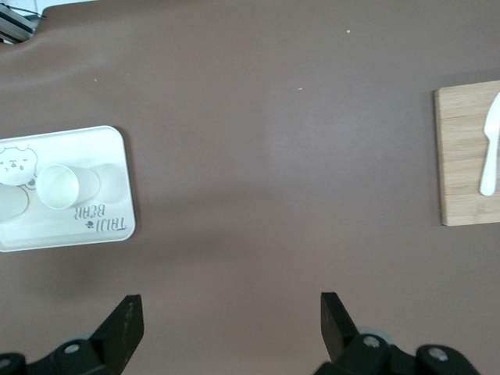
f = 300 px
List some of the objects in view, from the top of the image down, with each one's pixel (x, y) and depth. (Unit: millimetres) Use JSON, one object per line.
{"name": "wooden cutting board", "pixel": [461, 111], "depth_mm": 506}
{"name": "white cup", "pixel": [58, 186], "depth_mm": 545}
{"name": "white cup", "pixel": [13, 199], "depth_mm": 597}
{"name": "white tray", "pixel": [109, 216], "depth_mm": 584}

